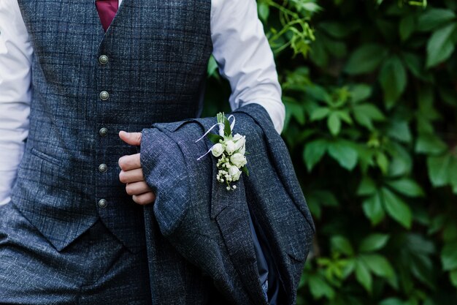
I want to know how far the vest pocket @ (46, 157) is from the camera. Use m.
~1.522 meters
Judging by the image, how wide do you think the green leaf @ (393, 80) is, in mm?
~63 millimeters
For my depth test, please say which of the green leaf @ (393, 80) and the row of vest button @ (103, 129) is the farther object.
The green leaf
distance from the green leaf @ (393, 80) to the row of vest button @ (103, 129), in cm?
~88.7 centimeters
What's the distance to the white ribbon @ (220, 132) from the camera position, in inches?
~56.6 inches
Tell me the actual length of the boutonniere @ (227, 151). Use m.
~0.123 meters
